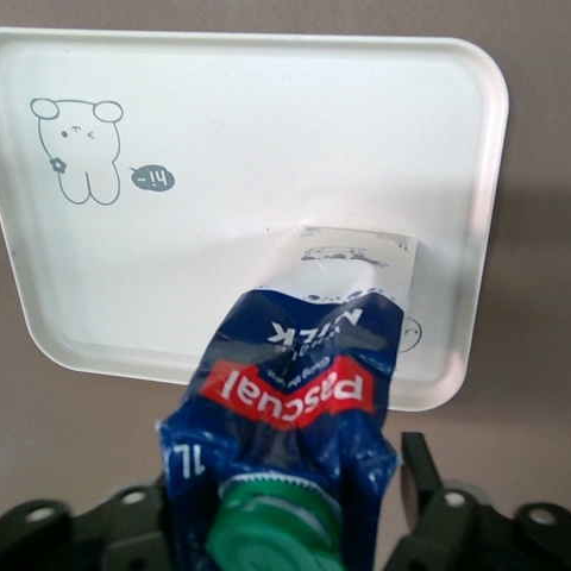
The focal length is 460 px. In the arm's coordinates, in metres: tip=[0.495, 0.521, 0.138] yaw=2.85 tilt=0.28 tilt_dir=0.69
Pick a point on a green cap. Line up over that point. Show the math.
Green cap: at (274, 526)
Spot straight below the gripper: (357, 306)
Gap right in the image: about 0.005 m (measured in the arm's xy plane; from this camera angle, the point appears left of the landing spot)
Gap up in the image: about 0.029 m (measured in the arm's xy plane; from this camera angle, the point appears below the landing spot)
Image right, in the arm's axes = (cos(yaw), sin(yaw)) = (cos(2.85), sin(2.85)) = (-0.958, 0.287)
Image up, in the arm's axes = (-sin(yaw), cos(yaw)) = (-0.287, -0.958)
Move = gap right * image right + gap up * image up = 0.005 * (-0.958, 0.287) + 0.029 * (-0.287, -0.958) = (-0.013, -0.026) m
New position = tip + move = (0.495, 0.521) + (-0.013, -0.026) = (0.482, 0.495) m
Distance to move = sqrt((-0.013)^2 + (-0.026)^2) = 0.029 m
Lined up to begin with (within 0.02 m)? 0.029 >= 0.02, so no
